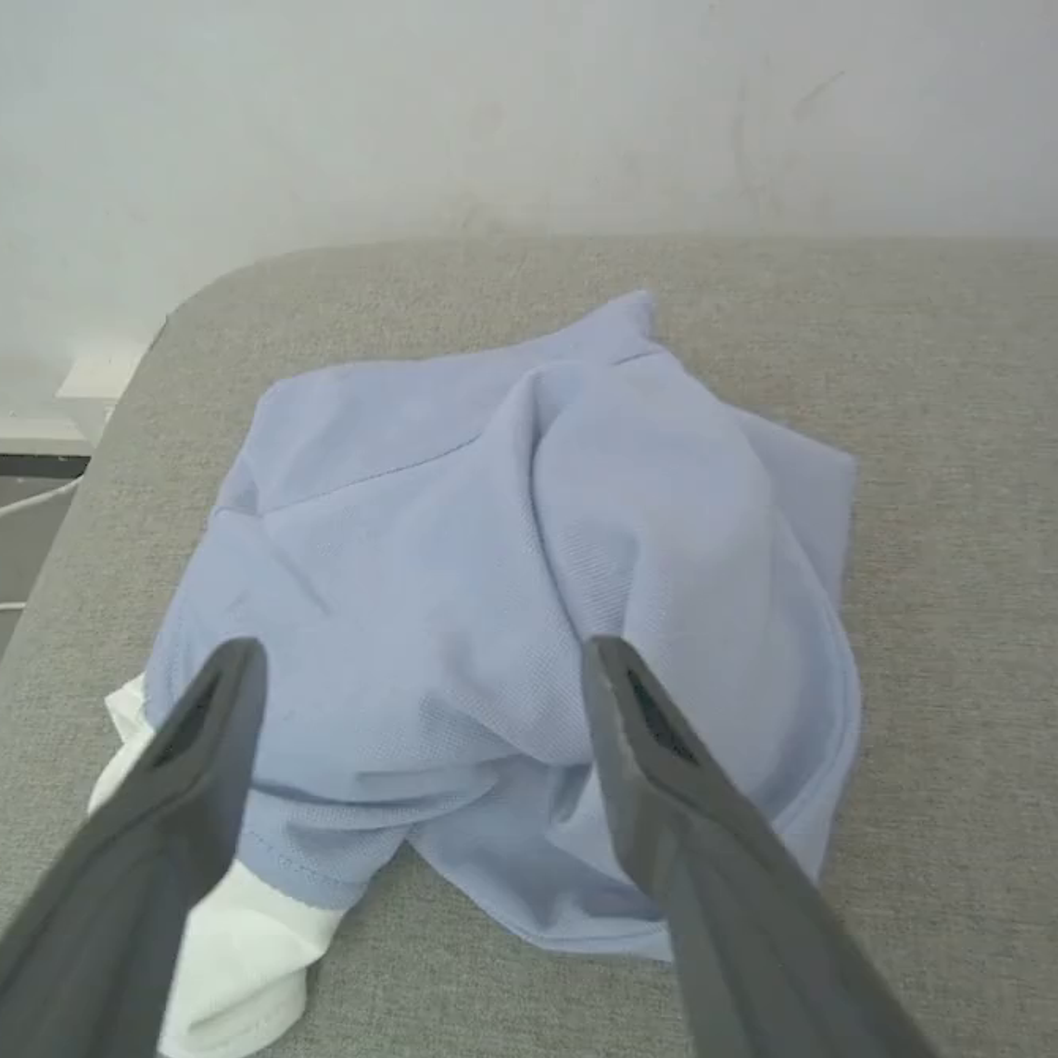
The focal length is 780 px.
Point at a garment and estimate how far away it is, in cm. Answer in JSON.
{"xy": [515, 499], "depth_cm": 20.7}
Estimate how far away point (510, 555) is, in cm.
19.8
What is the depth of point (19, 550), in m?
0.84
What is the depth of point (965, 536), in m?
0.26
